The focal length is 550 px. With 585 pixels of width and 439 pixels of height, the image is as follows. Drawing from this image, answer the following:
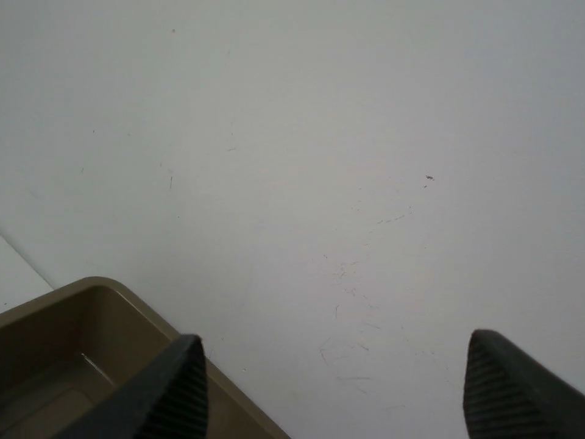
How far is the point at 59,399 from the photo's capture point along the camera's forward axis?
581 mm

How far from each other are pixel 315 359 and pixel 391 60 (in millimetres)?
283

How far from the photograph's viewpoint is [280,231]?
0.514 meters

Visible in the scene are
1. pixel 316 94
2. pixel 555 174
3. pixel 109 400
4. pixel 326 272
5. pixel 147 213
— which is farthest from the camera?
pixel 147 213

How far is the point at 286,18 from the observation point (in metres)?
0.457

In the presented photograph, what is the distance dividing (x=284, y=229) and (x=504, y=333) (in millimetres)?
209

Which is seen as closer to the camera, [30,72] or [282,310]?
[282,310]

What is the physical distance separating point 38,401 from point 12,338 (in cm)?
8.3

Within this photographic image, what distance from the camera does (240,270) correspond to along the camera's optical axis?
547 mm

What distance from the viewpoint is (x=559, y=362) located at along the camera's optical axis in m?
0.419

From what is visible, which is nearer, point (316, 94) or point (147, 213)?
point (316, 94)

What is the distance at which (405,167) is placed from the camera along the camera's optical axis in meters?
0.440

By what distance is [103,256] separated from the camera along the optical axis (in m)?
0.635

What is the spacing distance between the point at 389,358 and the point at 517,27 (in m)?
0.289

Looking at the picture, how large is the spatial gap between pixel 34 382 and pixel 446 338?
418mm

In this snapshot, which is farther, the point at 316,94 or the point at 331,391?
the point at 331,391

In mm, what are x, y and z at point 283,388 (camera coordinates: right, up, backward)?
(-9, -172, -559)

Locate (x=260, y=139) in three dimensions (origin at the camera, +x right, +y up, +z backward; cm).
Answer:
(-2.9, 7.1, -49.9)

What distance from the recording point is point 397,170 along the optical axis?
0.444m

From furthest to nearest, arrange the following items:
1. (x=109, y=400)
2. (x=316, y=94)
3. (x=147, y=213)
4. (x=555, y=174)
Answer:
(x=147, y=213) → (x=316, y=94) → (x=555, y=174) → (x=109, y=400)

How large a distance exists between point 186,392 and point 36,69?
59.9 centimetres

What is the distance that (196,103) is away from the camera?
52.1 cm

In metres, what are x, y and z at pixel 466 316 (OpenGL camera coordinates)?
(0.143, -0.080, -0.447)
